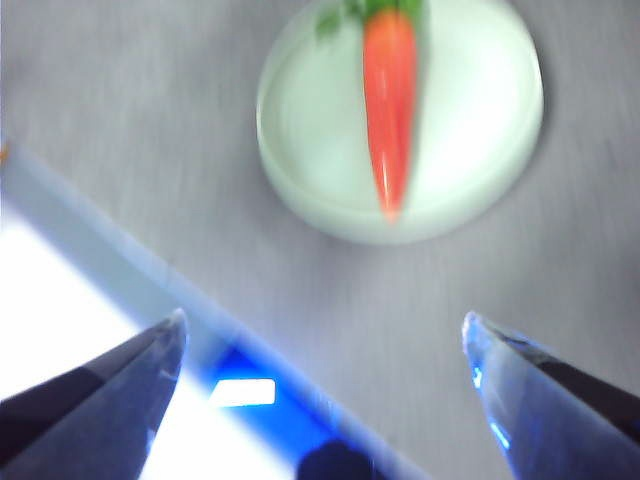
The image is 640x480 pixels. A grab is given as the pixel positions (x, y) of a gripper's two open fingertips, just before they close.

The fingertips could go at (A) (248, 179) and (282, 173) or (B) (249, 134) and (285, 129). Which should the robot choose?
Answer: B

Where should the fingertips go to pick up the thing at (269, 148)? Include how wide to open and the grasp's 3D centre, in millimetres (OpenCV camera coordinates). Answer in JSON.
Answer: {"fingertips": [[249, 127], [283, 122]], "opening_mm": 29, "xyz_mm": [-49, -91, 362]}

